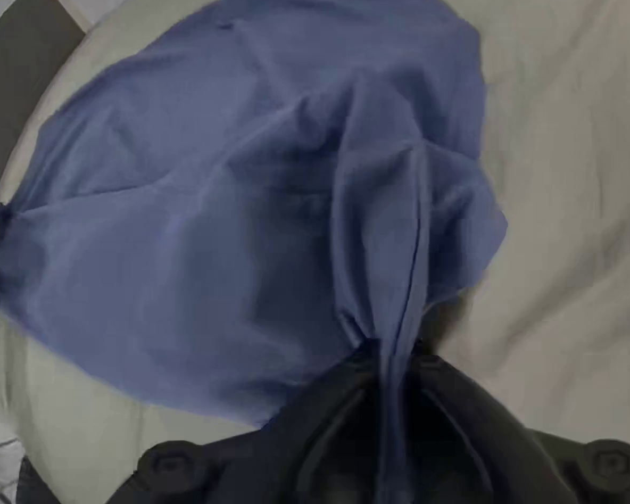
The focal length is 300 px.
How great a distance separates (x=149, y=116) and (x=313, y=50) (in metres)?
0.148

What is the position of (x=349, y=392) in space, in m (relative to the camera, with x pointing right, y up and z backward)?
(0.008, -0.039, -0.079)

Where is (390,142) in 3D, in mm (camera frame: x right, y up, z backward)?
(34, 51, -132)

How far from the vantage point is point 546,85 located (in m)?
0.120

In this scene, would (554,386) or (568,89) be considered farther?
(568,89)

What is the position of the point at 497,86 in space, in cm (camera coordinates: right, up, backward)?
(10.0, 9.4, -13.0)

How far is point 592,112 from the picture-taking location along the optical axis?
10.6cm

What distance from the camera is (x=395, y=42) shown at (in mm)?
158

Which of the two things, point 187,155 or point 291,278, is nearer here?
point 291,278

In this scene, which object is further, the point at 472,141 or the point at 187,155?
the point at 187,155

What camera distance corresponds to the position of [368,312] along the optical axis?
0.392ft

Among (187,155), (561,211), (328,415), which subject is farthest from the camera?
(187,155)

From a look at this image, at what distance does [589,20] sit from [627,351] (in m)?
0.252

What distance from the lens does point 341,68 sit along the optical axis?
0.161m

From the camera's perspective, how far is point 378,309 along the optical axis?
4.54 inches

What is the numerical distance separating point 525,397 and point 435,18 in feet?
0.775

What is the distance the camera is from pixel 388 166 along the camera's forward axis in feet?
0.423

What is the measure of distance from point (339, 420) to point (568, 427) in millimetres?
102

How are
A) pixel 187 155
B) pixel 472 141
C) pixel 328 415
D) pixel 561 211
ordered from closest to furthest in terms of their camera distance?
pixel 328 415, pixel 561 211, pixel 472 141, pixel 187 155

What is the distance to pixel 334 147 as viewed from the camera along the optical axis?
0.499 feet

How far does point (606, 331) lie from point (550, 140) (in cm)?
10.0

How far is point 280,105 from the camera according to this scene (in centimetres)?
16.9

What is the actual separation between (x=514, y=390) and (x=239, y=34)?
12.00 inches
